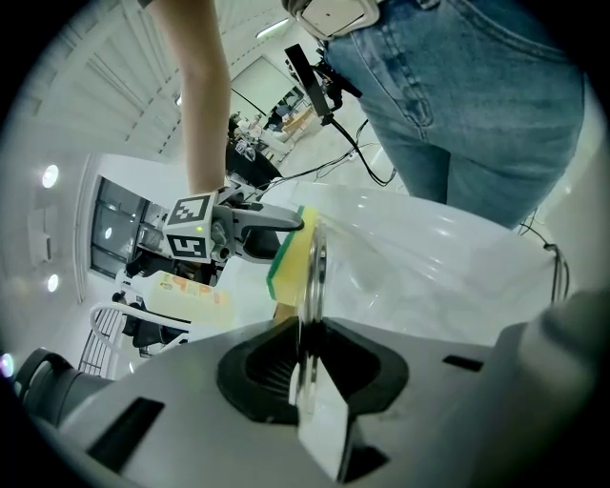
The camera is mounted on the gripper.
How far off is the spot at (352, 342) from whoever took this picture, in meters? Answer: 0.065
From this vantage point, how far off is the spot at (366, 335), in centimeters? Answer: 6.7
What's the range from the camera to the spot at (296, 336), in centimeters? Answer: 9.5
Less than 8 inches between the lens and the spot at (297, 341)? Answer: yes
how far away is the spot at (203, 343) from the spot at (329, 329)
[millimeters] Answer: 74
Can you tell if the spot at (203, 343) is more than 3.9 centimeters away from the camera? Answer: yes
